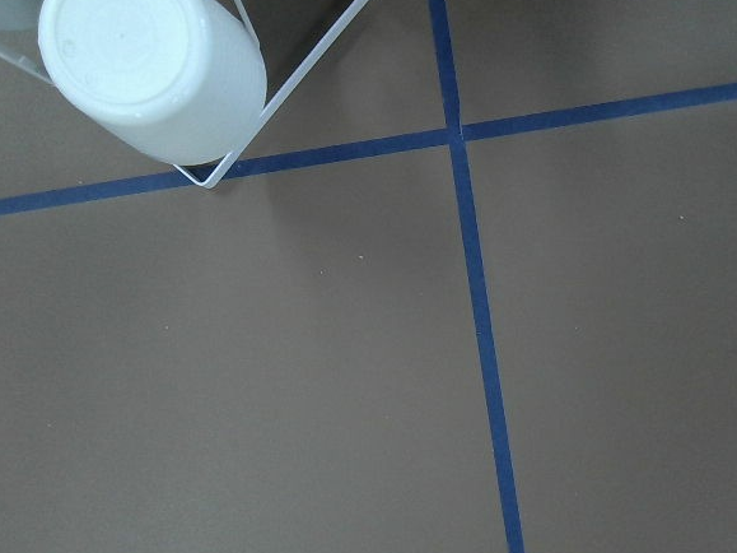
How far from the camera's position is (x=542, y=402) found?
370 mm

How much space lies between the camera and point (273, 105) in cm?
36.7

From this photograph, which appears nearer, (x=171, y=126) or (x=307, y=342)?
(x=171, y=126)

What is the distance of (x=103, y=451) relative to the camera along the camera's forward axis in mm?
389

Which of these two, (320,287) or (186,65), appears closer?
(186,65)

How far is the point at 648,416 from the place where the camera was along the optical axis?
1.200ft

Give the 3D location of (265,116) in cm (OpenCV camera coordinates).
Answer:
(-6.4, -9.9, 37.0)

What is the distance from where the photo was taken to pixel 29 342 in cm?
39.0

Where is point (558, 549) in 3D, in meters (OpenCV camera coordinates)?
(0.121, 0.175, 0.372)

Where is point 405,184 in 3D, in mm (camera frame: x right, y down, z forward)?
(23, -58, 372)

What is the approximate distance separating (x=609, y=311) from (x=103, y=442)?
1.102 ft

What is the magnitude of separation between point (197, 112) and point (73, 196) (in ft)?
0.68

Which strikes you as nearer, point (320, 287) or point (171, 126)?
point (171, 126)

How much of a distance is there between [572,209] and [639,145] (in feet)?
0.18

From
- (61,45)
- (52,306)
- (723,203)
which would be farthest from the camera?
(52,306)

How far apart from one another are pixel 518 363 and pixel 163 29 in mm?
272

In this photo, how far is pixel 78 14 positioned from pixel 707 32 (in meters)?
0.35

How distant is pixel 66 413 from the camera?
15.33 inches

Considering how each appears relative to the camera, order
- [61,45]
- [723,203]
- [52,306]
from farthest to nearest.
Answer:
[52,306] → [723,203] → [61,45]

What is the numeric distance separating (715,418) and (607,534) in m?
0.10

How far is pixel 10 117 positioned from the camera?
0.39m

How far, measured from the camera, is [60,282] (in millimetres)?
387

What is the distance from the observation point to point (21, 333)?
1.279 ft
